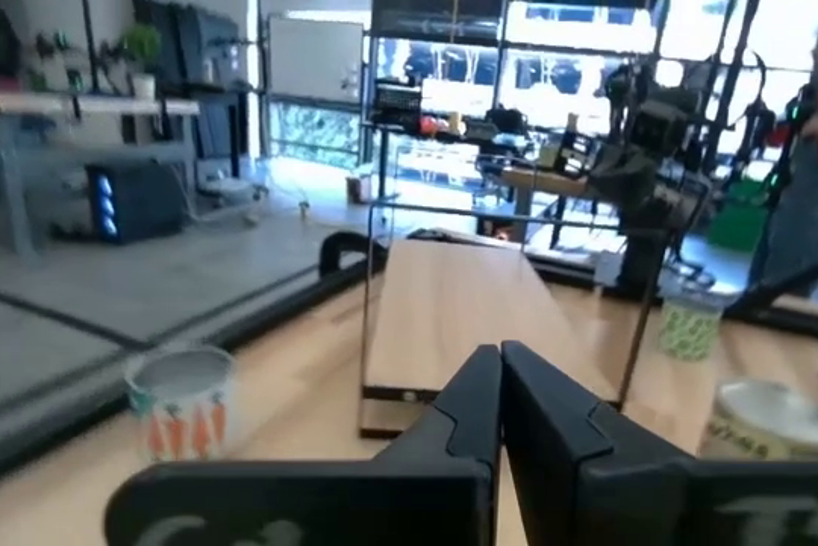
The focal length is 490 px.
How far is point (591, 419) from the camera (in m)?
0.069
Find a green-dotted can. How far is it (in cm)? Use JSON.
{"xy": [694, 305], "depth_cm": 57.1}
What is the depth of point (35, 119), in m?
2.701
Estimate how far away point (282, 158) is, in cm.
449.0
